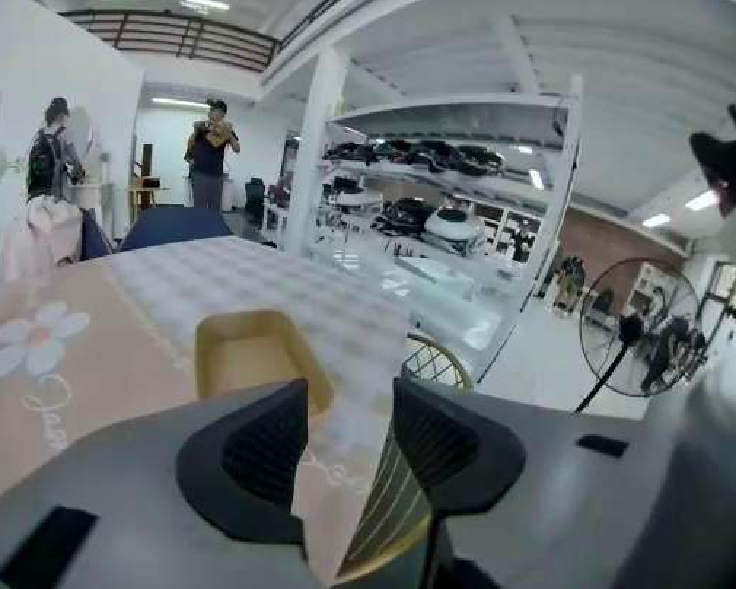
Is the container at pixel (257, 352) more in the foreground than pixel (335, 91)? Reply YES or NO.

YES

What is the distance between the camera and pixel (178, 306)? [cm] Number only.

27.4

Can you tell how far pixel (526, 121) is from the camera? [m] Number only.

0.798

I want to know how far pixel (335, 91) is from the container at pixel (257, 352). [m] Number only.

2.357

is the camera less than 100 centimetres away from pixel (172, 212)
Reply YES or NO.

YES

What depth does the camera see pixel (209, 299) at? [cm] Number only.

31.8

